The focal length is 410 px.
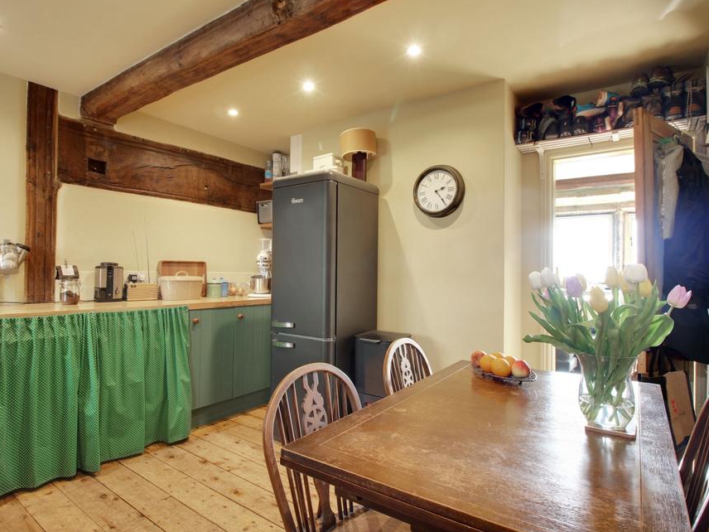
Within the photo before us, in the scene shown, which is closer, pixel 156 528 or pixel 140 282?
pixel 156 528

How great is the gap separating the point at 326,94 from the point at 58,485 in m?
3.07

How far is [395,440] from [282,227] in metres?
2.20

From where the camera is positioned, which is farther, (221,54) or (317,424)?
(221,54)

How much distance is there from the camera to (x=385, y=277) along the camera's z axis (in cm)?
340

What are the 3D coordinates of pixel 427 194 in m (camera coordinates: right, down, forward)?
(0.57, -0.56, 3.19)

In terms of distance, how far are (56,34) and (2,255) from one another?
145 centimetres

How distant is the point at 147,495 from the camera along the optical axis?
214 cm

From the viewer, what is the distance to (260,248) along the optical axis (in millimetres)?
4398

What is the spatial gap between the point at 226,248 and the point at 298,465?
3457 millimetres

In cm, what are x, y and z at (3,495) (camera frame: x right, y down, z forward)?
(-185, 121, 208)

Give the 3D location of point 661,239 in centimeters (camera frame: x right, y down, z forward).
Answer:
(171, -15, 232)

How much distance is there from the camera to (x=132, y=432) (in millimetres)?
2578

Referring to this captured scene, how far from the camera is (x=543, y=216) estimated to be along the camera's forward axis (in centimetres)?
324

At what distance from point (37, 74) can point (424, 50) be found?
263 centimetres

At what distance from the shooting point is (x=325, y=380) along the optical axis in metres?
1.35

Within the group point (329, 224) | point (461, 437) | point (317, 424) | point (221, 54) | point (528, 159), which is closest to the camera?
point (461, 437)

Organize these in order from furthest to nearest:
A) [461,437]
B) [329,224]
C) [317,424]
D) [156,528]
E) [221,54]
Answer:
[329,224], [221,54], [156,528], [317,424], [461,437]

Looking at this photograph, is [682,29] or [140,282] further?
[140,282]

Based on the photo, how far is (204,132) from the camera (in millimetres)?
3950

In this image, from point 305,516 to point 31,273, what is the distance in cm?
283

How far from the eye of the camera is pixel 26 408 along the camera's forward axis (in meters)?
2.14

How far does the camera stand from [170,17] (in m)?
2.21
